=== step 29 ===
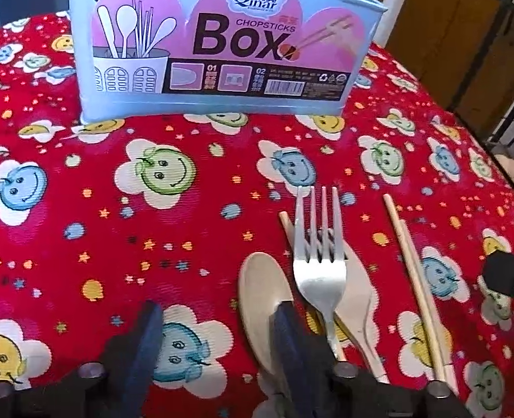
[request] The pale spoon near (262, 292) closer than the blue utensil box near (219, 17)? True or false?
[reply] true
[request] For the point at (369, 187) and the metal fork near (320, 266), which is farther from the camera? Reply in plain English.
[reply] In terms of distance to the camera, between the point at (369, 187) and the metal fork near (320, 266) the larger belongs to the point at (369, 187).
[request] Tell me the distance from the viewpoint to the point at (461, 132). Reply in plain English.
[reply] From where the picture was taken, the point at (461, 132) is about 11.0 inches away.
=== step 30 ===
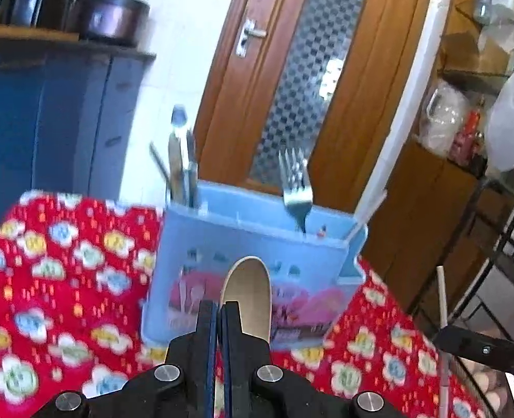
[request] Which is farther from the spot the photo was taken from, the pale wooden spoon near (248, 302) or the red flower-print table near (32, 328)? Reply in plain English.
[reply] Comparing how far the pale wooden spoon near (248, 302) and the red flower-print table near (32, 328) are from the camera, the farther is the red flower-print table.
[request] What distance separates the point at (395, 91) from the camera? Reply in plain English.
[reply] The distance between the lens and the point at (395, 91) is 53.4 inches.
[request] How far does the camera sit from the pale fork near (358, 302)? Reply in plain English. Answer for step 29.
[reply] The z-distance from the camera to the pale fork near (358, 302) is 5.3 inches.
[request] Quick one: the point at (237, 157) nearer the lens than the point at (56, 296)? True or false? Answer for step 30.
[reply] false
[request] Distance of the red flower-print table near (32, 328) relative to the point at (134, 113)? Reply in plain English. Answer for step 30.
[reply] Measured in 3D, the distance from the point at (134, 113) to the red flower-print table near (32, 328) is 52.7 inches.
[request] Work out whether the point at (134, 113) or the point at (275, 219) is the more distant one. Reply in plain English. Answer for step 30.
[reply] Looking at the point at (134, 113) and the point at (275, 219), the one further back is the point at (134, 113).
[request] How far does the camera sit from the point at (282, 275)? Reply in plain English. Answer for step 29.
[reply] Seen from the camera, the point at (282, 275) lies at a depth of 5.1 inches.
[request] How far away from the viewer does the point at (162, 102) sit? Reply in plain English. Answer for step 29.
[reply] Looking through the camera, the point at (162, 102) is about 7.1 inches away.
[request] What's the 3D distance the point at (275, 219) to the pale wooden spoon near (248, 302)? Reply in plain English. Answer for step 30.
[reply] The vector from the point at (275, 219) to the pale wooden spoon near (248, 302) has a length of 6.8 inches.
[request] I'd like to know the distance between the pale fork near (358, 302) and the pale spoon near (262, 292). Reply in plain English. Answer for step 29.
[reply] Measured point to point, the pale fork near (358, 302) and the pale spoon near (262, 292) are 1.8 inches apart.
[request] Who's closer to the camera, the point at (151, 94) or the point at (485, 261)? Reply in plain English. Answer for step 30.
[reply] Comparing the point at (151, 94) and the point at (485, 261), the smaller distance from the camera belongs to the point at (485, 261).
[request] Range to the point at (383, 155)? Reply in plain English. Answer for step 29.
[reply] The point at (383, 155) is at a depth of 8.2 inches.
